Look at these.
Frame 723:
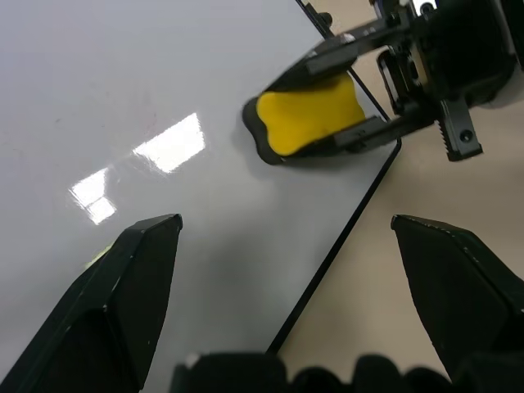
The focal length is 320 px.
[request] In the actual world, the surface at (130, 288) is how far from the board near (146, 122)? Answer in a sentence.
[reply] The surface at (130, 288) and the board near (146, 122) sit about 0.108 m from each other.
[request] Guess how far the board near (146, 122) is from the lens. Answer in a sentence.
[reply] The distance from the camera to the board near (146, 122) comes out to 0.154 m.
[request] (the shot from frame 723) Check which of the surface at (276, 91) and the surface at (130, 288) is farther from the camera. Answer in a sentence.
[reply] Looking at the surface at (276, 91) and the surface at (130, 288), the one further back is the surface at (276, 91).
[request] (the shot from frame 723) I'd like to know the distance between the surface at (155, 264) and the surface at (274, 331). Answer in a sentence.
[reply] As the crow flies, the surface at (155, 264) to the surface at (274, 331) is 0.100 m.
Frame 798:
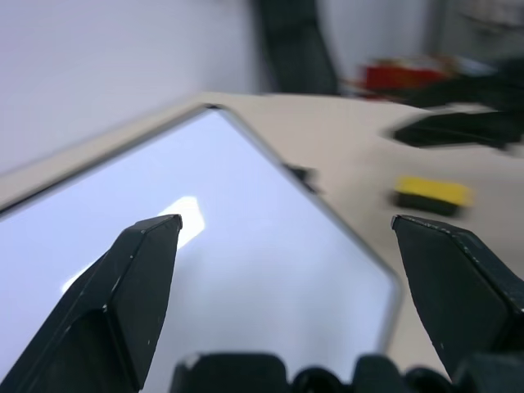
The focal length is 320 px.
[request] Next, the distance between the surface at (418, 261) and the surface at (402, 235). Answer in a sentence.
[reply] The estimated distance from the surface at (402, 235) to the surface at (418, 261) is 0.012 m.
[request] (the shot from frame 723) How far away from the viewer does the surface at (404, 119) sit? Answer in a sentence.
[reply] The surface at (404, 119) appears at a camera distance of 0.159 m.
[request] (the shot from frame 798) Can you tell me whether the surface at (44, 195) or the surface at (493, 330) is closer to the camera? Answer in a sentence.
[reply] Checking the surface at (44, 195) against the surface at (493, 330), the one with less depth is the surface at (493, 330).
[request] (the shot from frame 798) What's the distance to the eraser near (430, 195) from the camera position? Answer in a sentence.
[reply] The eraser near (430, 195) lies at roughly 0.346 m from the camera.
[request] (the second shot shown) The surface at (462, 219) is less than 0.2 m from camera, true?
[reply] no
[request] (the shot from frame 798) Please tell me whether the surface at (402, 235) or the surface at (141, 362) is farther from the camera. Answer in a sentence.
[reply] Depth comparison of the surface at (402, 235) and the surface at (141, 362): the farther is the surface at (402, 235).
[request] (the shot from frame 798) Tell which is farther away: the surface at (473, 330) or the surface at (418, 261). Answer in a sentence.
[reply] Of the pair the surface at (473, 330) and the surface at (418, 261), the one farther out is the surface at (418, 261).
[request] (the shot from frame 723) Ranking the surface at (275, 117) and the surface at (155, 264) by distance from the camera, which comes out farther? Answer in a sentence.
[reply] Of the surface at (275, 117) and the surface at (155, 264), the camera is farther from the surface at (275, 117).
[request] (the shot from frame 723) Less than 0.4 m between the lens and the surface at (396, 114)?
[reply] yes
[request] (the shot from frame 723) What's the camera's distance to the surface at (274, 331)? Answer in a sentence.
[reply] The surface at (274, 331) lies at roughly 0.160 m from the camera.
